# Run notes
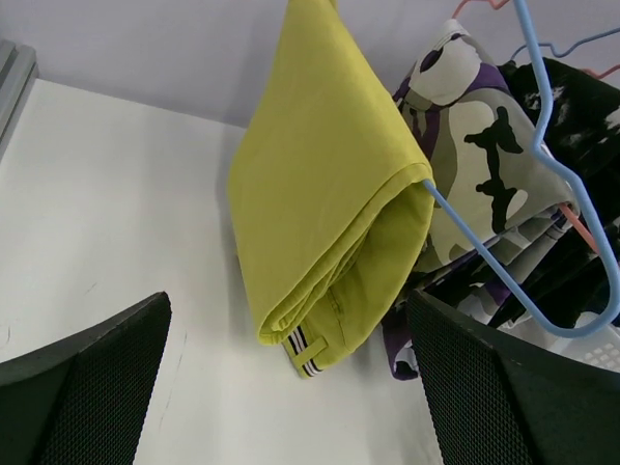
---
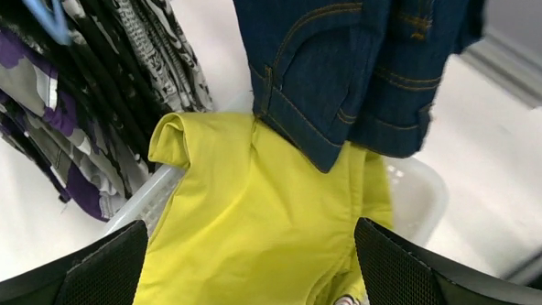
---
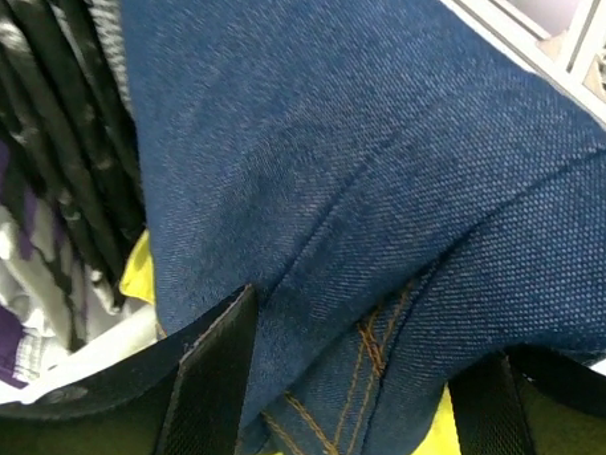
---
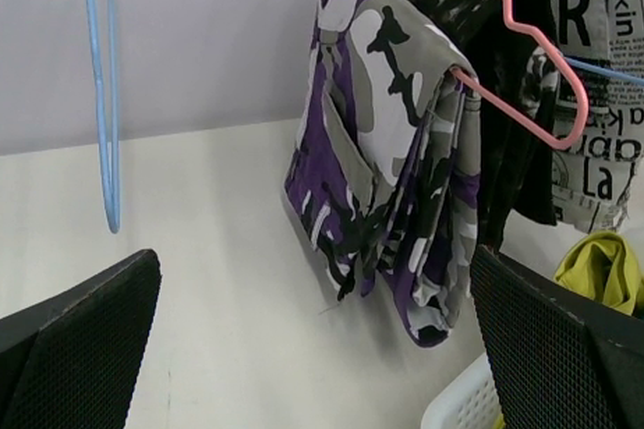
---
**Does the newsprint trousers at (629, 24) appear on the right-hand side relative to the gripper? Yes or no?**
Yes

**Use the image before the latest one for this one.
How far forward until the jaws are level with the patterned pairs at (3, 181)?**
105 millimeters

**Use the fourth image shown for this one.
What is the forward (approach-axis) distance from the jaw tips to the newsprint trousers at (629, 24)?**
251 millimeters

